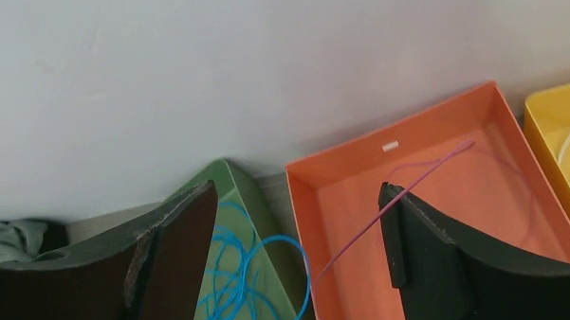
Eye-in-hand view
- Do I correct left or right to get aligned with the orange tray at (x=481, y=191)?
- Right.
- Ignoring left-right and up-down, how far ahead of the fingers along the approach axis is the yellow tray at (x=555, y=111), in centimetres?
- 11.5 centimetres.
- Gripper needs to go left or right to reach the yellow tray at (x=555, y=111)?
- Right.
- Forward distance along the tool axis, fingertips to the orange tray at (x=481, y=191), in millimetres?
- 87 millimetres.
